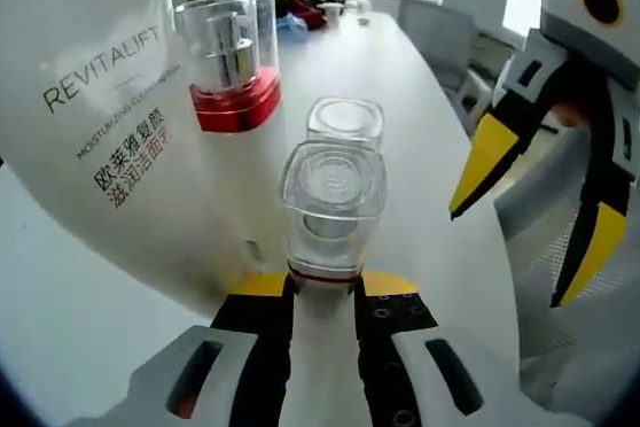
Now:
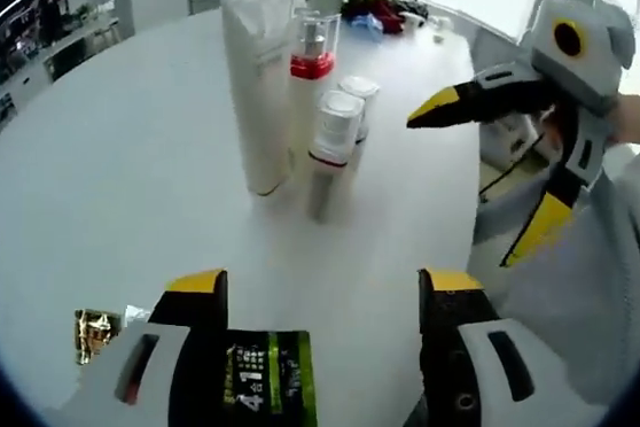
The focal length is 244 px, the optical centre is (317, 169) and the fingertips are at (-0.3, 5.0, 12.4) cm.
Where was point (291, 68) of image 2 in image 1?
[202, 118]
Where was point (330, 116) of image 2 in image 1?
[321, 220]
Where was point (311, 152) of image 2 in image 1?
[293, 267]
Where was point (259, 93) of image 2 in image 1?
[133, 224]
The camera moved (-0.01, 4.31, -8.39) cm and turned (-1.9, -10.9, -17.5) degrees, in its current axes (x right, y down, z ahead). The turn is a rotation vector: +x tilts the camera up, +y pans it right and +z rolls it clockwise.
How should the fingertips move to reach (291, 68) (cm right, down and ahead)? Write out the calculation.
In image 1: (202, 118)
Lens distortion: too large to triangulate
Depth ~ 16.6 cm
Right of the camera ~ -1.8 cm
Down from the camera ~ -7.4 cm
Offset = (right, down, depth) - fingertips = (-1.8, -7.4, 16.6) - (-0.3, 5.0, 12.4) = (-1.5, -12.4, 4.2) cm
Between the fingers? no
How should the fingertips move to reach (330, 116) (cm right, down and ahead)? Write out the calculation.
In image 1: (321, 220)
Lens distortion: small
Without the rotation = (321, 220) rotated by (1.9, 10.9, 17.5) degrees = (353, 218)
Disparity in y = 218 - 116 = 102 px
Pixels from centre = 218 - 169 = 49 px
Depth = (focal length * move down - pixels from centre * move ahead) / disparity = (244 * 4.31 - 49 * (-8.39)) / 102 = (1051.64 - (-411.11)) / 102 = 1462.75 / 102 = 14.3 cm
Right of the camera = (x - centre x) * depth / focal length = (330 - 317) * 14.3 / 244 = 0.8 cm
Down from the camera = (y - centre y) * depth / focal length = (116 - 169) * 14.3 / 244 = -3.1 cm
Offset = (right, down, depth) - fingertips = (0.8, -3.1, 14.3) - (-0.3, 5.0, 12.4) = (1.1, -8.1, 1.9) cm
Between the fingers? no
